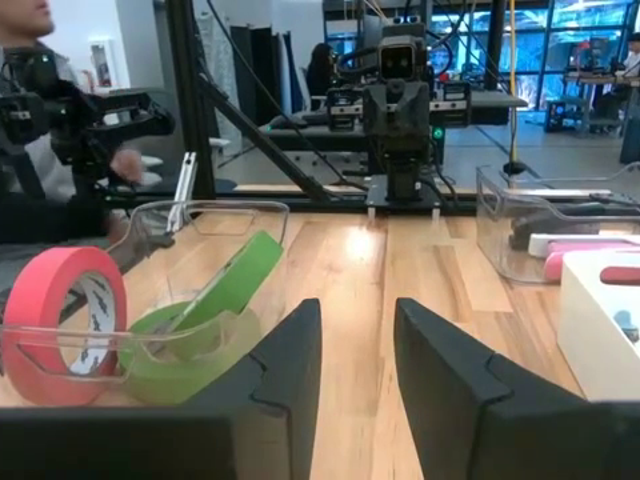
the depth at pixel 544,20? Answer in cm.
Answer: 431.5 centimeters
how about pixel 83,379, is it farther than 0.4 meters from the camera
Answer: no
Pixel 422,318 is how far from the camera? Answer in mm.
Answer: 92 millimeters
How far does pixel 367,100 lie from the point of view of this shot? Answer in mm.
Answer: 547 millimeters
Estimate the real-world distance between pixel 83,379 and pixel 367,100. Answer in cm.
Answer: 43.2 centimeters
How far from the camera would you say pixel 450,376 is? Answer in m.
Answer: 0.071 meters
